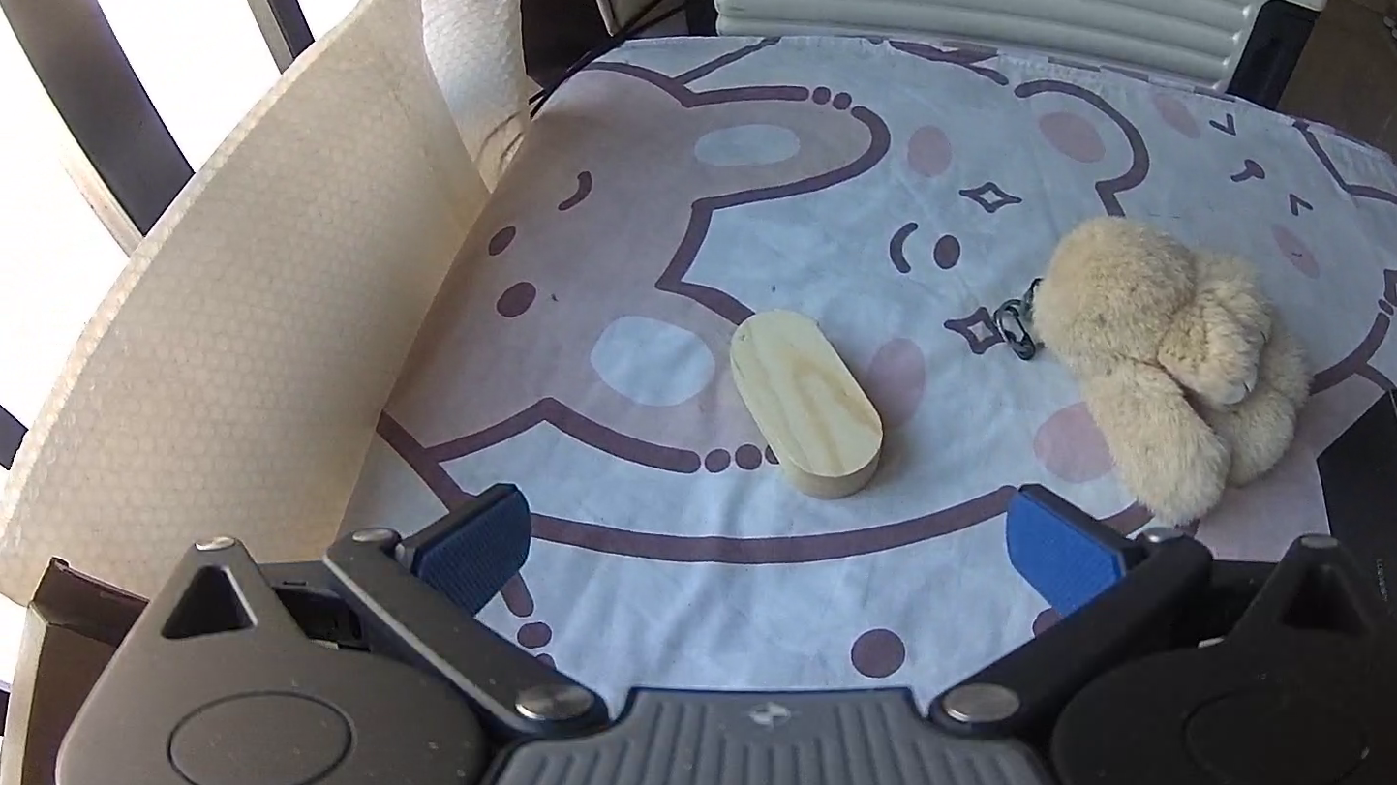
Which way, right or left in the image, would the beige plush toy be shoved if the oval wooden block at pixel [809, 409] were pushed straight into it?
Right.
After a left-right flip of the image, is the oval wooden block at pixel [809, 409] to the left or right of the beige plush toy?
Right.
